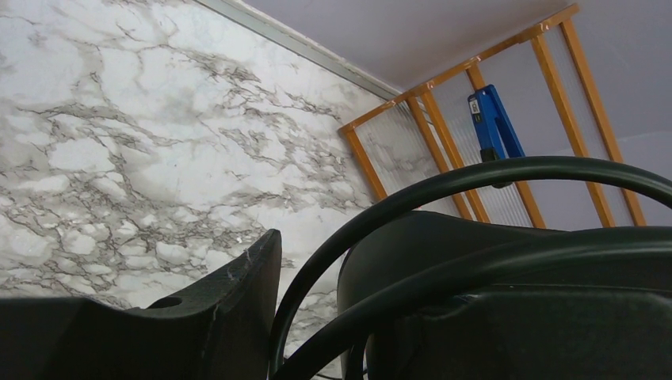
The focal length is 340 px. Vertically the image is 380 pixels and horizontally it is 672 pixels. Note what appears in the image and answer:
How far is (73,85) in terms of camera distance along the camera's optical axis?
0.384m

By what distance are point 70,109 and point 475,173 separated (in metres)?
0.454

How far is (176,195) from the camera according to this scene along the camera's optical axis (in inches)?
16.85

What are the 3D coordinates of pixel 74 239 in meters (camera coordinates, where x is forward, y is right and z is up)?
(0.368, -0.288, -0.049)

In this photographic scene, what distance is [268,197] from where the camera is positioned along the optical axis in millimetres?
493

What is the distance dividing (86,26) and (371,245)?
0.473 meters

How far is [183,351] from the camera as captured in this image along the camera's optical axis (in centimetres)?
5.2

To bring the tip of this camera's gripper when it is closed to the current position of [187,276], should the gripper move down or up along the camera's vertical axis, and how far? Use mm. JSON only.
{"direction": "down", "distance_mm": 84}

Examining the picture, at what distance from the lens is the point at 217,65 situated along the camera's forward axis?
477 millimetres

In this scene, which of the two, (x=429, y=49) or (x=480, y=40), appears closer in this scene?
(x=480, y=40)

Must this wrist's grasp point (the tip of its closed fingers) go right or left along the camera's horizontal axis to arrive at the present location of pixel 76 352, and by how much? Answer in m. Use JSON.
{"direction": "left", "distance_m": 0.019}

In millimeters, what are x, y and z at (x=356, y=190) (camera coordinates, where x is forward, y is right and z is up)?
(577, 28, 6)

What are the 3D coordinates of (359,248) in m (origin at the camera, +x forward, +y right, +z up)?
(0.110, 0.006, -0.017)

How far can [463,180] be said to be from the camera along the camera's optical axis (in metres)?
0.089

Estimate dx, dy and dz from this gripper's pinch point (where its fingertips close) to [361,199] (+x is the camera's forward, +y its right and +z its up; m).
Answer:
(0.433, 0.045, 0.009)

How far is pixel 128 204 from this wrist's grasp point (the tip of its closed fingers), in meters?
0.346

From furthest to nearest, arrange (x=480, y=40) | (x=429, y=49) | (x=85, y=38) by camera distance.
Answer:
(x=429, y=49), (x=480, y=40), (x=85, y=38)

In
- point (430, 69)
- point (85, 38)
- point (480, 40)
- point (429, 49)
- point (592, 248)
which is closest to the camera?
point (592, 248)

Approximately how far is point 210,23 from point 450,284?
0.527 meters

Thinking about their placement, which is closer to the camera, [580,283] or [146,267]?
[580,283]

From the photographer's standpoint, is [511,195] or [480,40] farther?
[511,195]

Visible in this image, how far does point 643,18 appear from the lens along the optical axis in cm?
42.3

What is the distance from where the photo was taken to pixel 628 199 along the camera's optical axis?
0.460m

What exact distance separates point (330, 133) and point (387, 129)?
0.122m

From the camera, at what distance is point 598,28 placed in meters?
0.447

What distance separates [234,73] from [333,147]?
186mm

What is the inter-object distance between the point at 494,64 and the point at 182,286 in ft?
1.738
